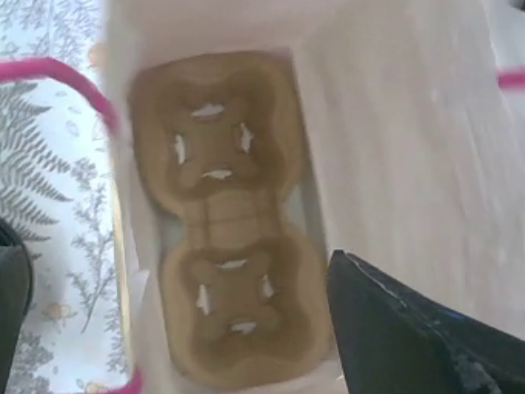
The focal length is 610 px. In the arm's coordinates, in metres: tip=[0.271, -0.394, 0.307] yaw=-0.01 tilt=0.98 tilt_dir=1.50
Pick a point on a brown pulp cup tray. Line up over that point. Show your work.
Brown pulp cup tray: pixel (216, 117)
Spot straight below the gripper: (147, 257)
Error right in the picture ≈ 0.046 m
Error up in the picture ≈ 0.094 m
Picture right, in the arm's axes = (cos(yaw), sin(yaw)) = (cos(-0.01), sin(-0.01)) = (1.000, -0.010)
Picture up, in the arm's axes = (-sin(yaw), cos(yaw)) = (0.010, 1.000)
Move = error right × picture right + error up × picture up = 0.046 × (1.000, -0.010) + 0.094 × (0.010, 1.000) = (0.047, 0.094) m
Target = tip + move = (0.271, -0.394) + (0.047, 0.094) = (0.318, -0.300) m
Distance to move = √(0.047² + 0.094²) = 0.105 m
Lined up before the move (within 0.02 m)? 0.105 ≥ 0.02, so no
